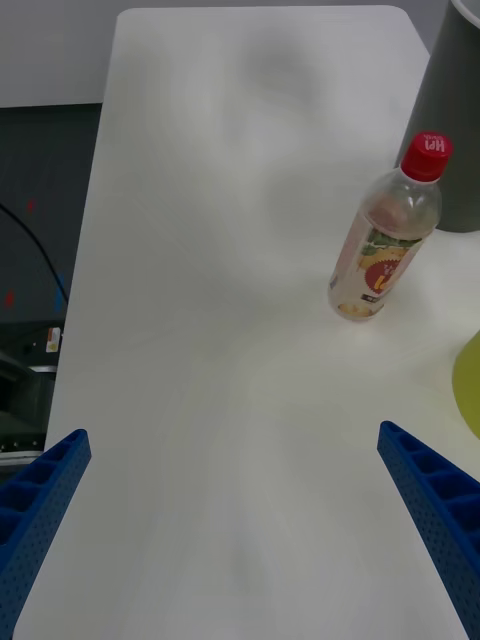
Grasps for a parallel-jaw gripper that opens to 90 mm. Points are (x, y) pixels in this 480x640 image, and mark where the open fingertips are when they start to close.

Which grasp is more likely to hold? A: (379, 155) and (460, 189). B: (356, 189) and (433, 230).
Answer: A

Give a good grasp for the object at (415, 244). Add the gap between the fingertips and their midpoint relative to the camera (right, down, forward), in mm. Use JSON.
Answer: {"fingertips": [[373, 167], [449, 204]], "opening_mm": 65, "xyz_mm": [137, -108, 307]}

